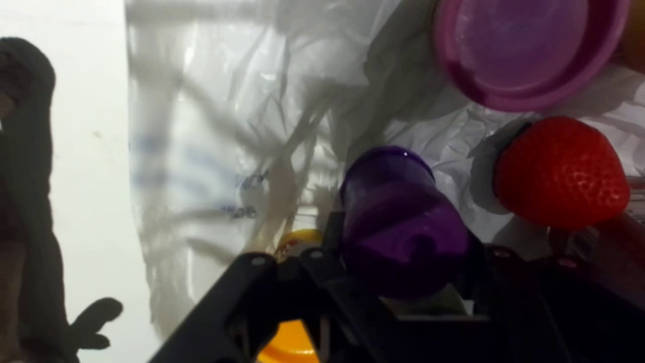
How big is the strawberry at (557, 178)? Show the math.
True span ≈ 4.5 cm
Edge pixels: (536, 121), (576, 229)
Apparent span = √((576 − 536)² + (229 − 121)²) = 115 px
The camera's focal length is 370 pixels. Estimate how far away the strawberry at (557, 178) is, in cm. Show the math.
Depth = focal length × true span ÷ apparent span = 370 × 4.5 ÷ 115 = 14.5 cm
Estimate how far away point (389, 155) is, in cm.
16.8
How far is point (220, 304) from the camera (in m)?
0.10
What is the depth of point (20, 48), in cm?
16.6
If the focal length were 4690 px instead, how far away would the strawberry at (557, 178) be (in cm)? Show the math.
Depth = focal length × true span ÷ apparent span = 4690 × 4.5 ÷ 115 = 183.5 cm
